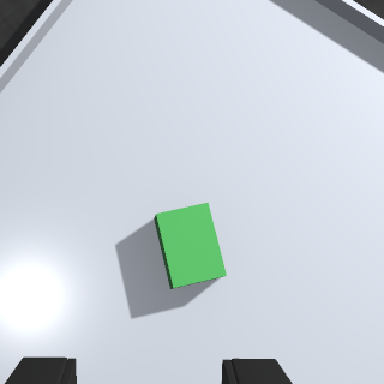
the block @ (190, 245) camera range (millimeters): 194
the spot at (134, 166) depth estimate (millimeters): 207
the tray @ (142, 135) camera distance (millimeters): 210
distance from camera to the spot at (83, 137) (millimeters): 207
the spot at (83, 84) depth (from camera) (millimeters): 211
